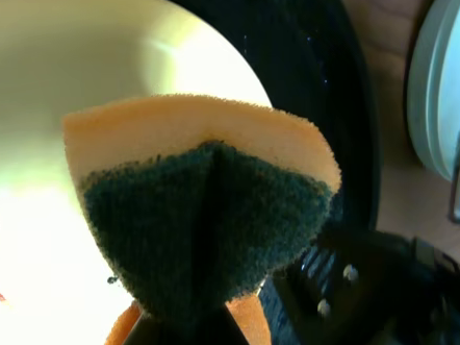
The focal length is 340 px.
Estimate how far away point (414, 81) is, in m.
0.26
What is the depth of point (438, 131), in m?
0.29
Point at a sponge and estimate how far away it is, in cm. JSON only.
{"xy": [206, 175], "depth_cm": 6.2}
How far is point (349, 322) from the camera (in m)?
0.14
